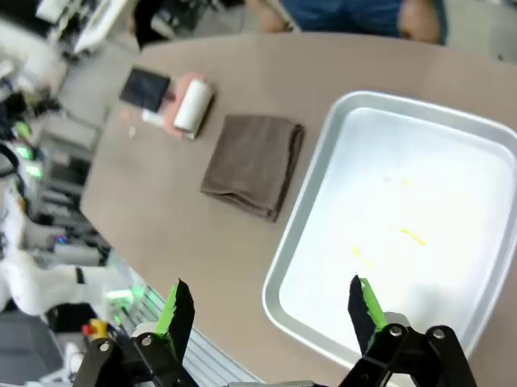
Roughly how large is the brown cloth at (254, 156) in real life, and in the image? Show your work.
Physical size ~ 16.1 cm
Endpoints: (237, 206), (269, 117)
Size in pixels = sqrt((269 - 237)**2 + (206 - 117)**2) = 95 px
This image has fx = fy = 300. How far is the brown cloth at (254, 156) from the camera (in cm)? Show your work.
Distance from the camera = focal length * physical size / size in pixels = 300 * 16.1 / 95 = 50.8 cm
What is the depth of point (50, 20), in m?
3.202
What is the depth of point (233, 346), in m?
0.456
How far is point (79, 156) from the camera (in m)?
2.089
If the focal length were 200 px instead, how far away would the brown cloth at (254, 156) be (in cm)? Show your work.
Distance from the camera = focal length * physical size / size in pixels = 200 * 16.1 / 95 = 33.9 cm
